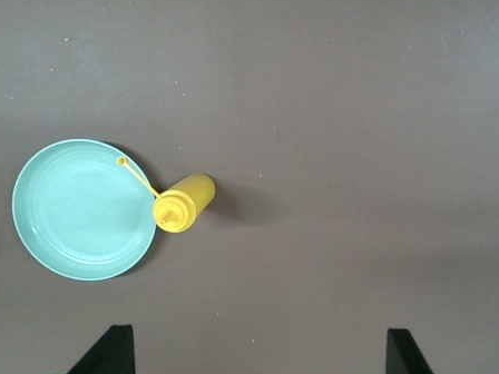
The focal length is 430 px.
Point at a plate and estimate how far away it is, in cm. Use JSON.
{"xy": [82, 213], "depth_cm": 60.2}
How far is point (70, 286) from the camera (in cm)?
62.7
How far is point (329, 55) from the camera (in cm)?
58.2
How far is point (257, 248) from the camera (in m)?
0.620
